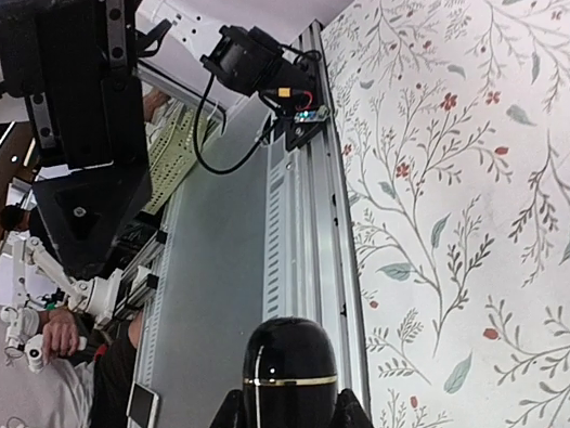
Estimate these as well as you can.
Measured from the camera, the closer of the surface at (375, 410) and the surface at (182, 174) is the surface at (375, 410).
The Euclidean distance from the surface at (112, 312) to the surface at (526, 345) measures 95.3 cm.
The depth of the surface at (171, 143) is 79.6 cm.
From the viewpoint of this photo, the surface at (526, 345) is 17.6 cm away.
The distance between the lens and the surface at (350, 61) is 46.8 cm.
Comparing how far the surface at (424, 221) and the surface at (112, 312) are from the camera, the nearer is the surface at (424, 221).
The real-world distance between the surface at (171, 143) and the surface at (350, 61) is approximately 47.7 cm.
